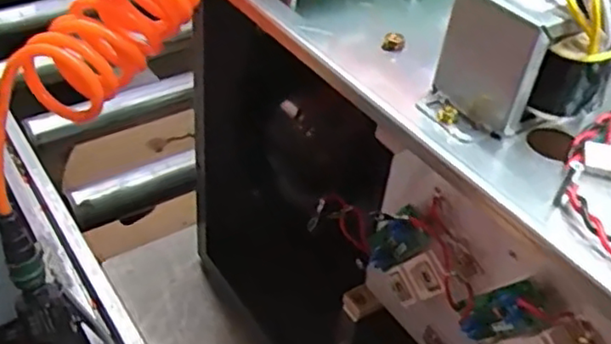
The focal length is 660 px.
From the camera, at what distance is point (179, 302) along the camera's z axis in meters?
0.578

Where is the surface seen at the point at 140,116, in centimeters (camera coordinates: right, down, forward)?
(-21.3, -7.2, 84.0)

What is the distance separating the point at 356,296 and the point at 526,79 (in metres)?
0.274

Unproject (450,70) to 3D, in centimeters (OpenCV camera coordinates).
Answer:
(6.8, -4.8, 31.6)

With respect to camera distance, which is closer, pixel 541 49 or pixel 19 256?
pixel 541 49

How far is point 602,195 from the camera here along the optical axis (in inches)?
11.34

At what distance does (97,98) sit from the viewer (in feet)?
1.412

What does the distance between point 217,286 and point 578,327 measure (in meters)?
0.327

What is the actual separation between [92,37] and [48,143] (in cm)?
43.2

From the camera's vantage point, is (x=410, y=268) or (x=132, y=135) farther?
(x=132, y=135)

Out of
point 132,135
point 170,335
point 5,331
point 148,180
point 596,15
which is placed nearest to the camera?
point 596,15

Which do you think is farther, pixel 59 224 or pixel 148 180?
pixel 148 180

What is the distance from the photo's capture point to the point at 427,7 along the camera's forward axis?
0.412 meters

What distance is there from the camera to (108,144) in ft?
3.112

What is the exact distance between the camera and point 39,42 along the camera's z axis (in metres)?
0.382

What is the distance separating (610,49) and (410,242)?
0.189 metres

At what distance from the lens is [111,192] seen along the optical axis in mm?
708

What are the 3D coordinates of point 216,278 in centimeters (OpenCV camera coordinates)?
(-8.1, 9.6, 59.6)

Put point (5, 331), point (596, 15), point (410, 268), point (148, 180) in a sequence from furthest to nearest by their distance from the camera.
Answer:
point (148, 180), point (5, 331), point (410, 268), point (596, 15)

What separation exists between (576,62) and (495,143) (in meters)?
0.049

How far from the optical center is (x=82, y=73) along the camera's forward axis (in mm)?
402

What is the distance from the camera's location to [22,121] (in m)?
0.754

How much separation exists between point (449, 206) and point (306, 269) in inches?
7.70
